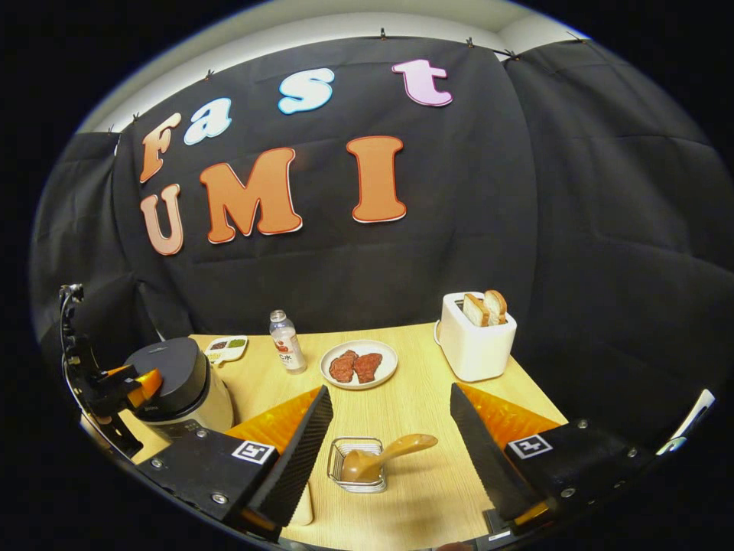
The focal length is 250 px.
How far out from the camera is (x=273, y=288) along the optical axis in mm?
801

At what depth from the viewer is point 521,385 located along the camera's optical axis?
0.400 meters

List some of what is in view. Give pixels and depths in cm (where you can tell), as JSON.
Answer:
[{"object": "rice cooker", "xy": [181, 383]}, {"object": "toaster", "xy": [476, 340], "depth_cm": 41.4}, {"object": "chopstick holder", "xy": [359, 488]}]

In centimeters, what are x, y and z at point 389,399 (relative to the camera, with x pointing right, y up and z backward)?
(4.4, -29.9, -45.9)

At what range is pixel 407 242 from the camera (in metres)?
0.752

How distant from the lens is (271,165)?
0.652 m

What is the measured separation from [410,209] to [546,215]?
485 mm

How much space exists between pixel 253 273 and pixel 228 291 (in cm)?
14.6

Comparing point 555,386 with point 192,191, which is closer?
point 555,386

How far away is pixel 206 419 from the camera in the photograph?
0.288 metres

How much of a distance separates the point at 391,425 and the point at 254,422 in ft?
1.283

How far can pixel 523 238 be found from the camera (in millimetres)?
738

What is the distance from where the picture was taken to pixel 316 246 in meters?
0.755

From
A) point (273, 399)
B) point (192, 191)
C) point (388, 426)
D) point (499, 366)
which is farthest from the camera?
point (192, 191)

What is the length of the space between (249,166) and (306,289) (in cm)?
50.9

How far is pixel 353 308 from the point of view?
2.710 feet

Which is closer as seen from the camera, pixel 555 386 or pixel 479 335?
pixel 479 335

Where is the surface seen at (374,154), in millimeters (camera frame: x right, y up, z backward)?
(15, 413, -656)
